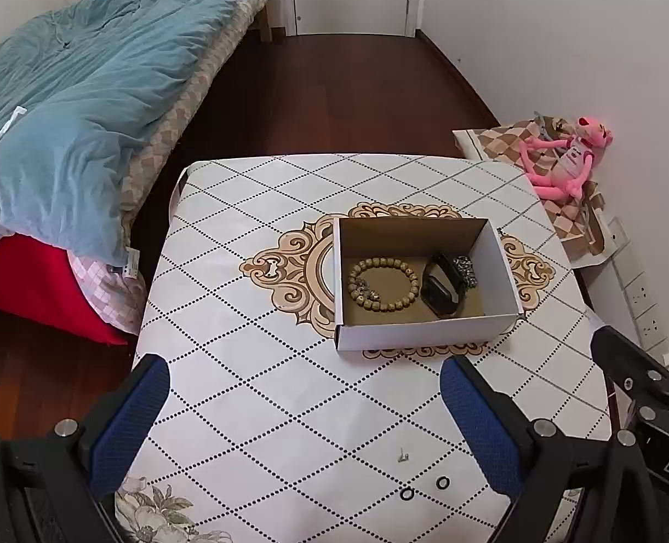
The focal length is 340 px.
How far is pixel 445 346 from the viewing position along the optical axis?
0.345 metres

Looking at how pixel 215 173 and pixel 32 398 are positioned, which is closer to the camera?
pixel 215 173

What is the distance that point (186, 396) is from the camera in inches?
12.04

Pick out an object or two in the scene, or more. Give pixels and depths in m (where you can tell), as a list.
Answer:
- silver chain (464,268)
- blue duvet (53,134): 0.325 m
- small stud (404,457): 0.282 m
- black band (442,287)
- wooden bead bracelet (382,284)
- open cardboard box (415,334): 0.305 m

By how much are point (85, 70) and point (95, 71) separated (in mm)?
121

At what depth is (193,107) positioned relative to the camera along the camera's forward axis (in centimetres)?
67.5

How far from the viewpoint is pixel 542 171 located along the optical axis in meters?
0.840

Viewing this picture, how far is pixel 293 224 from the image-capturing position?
43.0cm

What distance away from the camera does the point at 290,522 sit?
24.5cm

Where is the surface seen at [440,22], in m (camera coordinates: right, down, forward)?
(0.699, -1.512, 1.573)

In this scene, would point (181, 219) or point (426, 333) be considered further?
point (181, 219)

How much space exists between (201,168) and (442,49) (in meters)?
1.882

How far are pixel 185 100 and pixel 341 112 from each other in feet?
2.819

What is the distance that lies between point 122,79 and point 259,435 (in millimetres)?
627

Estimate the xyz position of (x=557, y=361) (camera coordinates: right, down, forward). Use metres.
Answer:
(0.272, 0.110, 0.332)

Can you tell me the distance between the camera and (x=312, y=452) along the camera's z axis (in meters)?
0.285

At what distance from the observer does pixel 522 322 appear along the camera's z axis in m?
0.360
